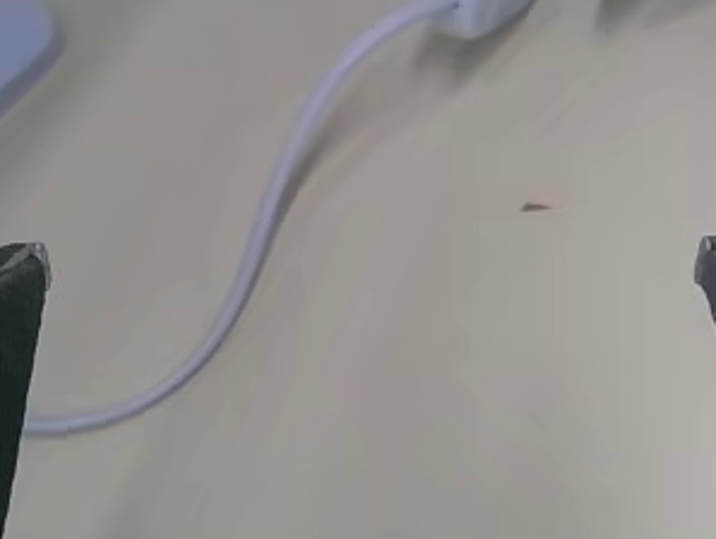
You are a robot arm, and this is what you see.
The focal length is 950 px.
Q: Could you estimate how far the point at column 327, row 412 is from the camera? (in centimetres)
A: 21.8 cm.
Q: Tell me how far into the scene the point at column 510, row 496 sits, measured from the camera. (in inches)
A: 8.0 in.
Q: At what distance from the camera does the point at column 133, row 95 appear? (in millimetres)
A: 287 mm.
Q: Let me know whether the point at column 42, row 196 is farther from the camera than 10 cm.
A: Yes.
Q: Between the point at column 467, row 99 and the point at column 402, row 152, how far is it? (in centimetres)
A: 2.6 cm.
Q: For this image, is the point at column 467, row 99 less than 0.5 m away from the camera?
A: Yes.
